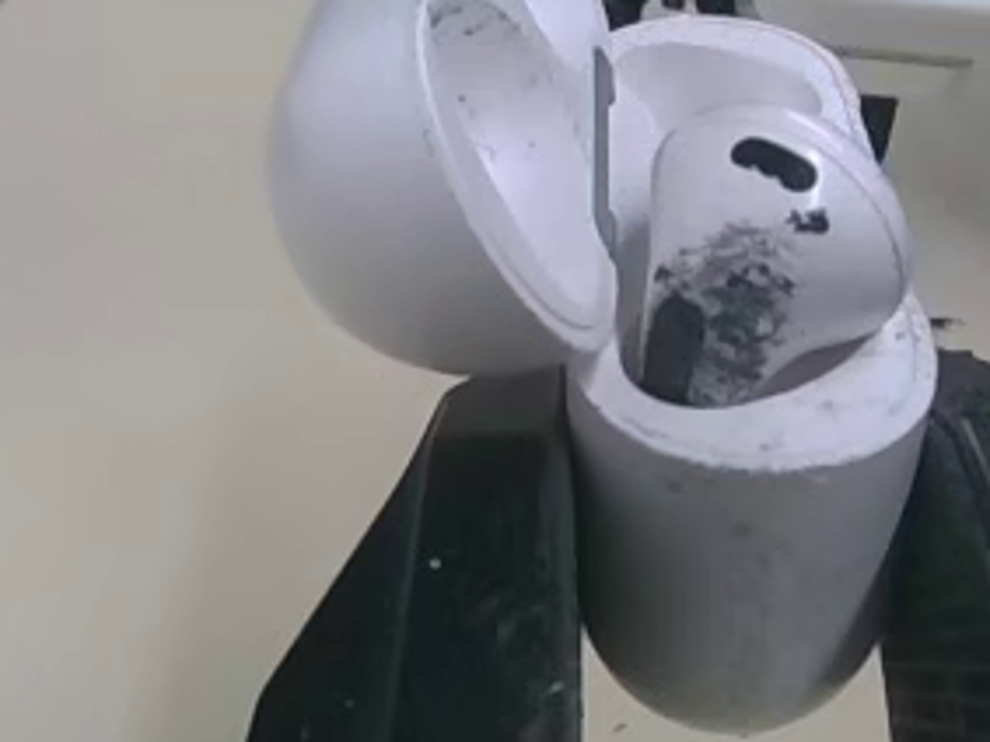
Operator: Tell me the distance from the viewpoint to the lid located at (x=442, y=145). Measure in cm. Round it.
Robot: 7cm
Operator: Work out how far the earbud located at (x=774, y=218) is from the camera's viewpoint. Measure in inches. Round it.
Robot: 3in
